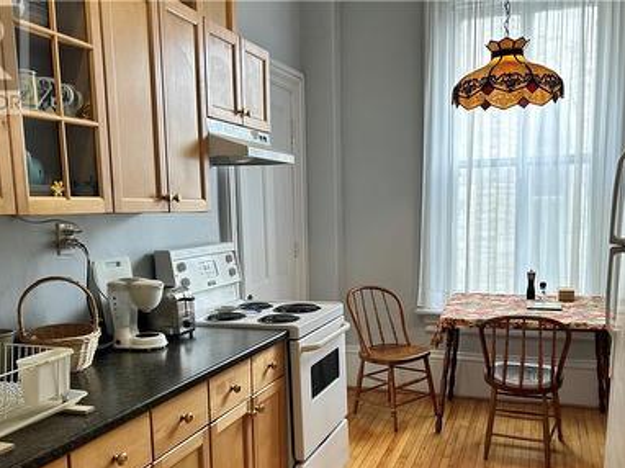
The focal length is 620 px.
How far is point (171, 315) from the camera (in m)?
2.389
